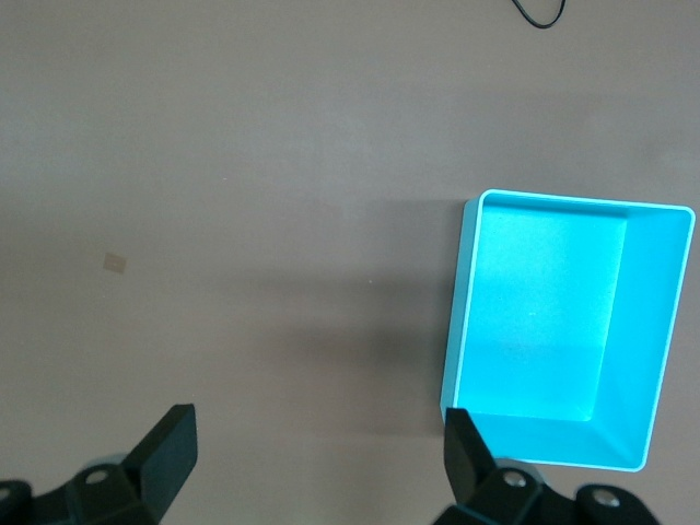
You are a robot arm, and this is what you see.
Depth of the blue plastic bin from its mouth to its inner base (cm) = 9.7
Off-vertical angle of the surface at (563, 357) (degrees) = 90
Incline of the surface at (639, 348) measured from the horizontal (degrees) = 88
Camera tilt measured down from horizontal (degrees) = 83
